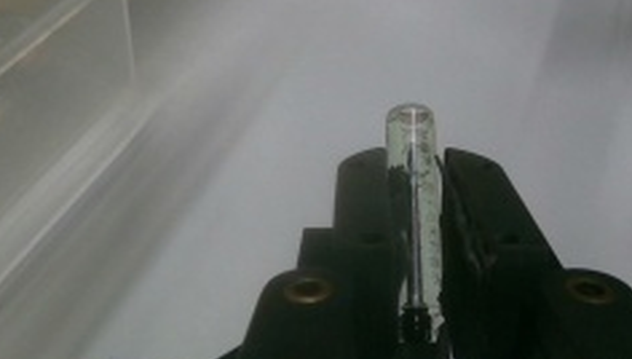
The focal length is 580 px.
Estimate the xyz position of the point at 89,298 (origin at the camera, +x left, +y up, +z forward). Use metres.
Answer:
(0.073, -0.038, 0.195)

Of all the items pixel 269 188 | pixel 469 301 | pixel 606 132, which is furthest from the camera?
pixel 606 132

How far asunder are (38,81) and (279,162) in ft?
0.310

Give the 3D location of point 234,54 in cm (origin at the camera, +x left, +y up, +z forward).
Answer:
(3.5, 5.4, 25.4)

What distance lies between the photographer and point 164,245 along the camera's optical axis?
0.208 meters

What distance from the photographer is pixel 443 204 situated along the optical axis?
0.094 m

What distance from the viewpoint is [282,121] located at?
242mm

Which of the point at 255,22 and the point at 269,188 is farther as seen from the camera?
the point at 255,22

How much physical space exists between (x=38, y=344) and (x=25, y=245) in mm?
34

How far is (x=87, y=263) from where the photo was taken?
20.0 cm

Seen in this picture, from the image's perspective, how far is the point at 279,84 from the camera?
0.251 m

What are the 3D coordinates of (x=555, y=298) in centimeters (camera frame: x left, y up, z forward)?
(-2.8, -1.4, 6.7)

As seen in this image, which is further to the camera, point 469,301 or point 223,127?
point 223,127

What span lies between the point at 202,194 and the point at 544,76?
0.177 metres

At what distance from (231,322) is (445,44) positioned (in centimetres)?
16.8

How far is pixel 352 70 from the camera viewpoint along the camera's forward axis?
0.262m

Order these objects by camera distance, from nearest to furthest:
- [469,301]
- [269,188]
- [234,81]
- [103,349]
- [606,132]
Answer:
[469,301] < [103,349] < [269,188] < [234,81] < [606,132]

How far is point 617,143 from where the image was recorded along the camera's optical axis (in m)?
0.266

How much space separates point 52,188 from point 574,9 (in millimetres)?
273

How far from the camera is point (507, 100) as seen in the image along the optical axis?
0.269 meters

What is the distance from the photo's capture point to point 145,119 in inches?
9.09

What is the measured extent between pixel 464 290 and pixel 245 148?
0.530ft

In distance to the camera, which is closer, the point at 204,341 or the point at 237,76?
the point at 204,341
